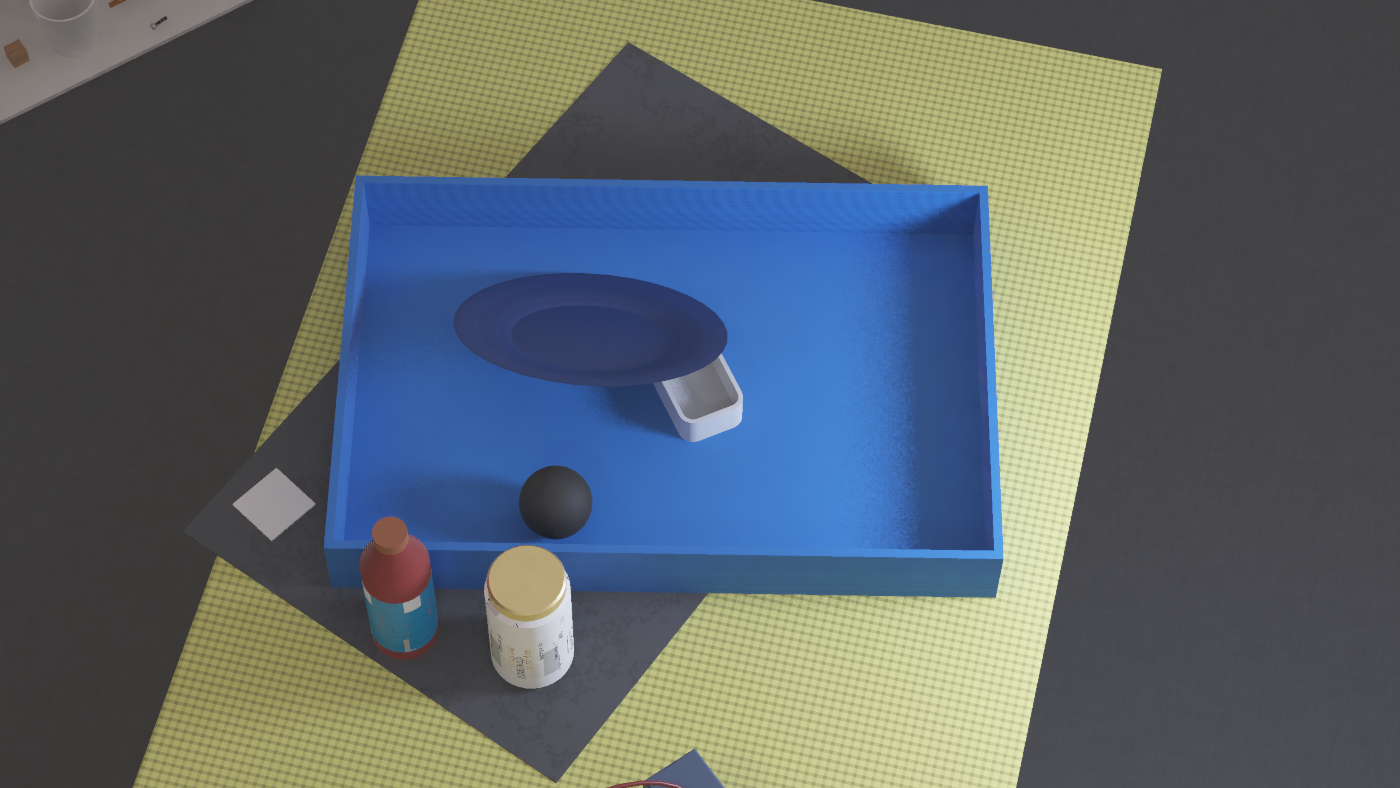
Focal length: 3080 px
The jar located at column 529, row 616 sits 9 feet from the camera.
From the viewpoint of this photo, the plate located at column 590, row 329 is 9 feet away.
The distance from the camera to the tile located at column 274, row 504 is 9 feet.
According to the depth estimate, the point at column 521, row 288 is 10 feet from the camera.
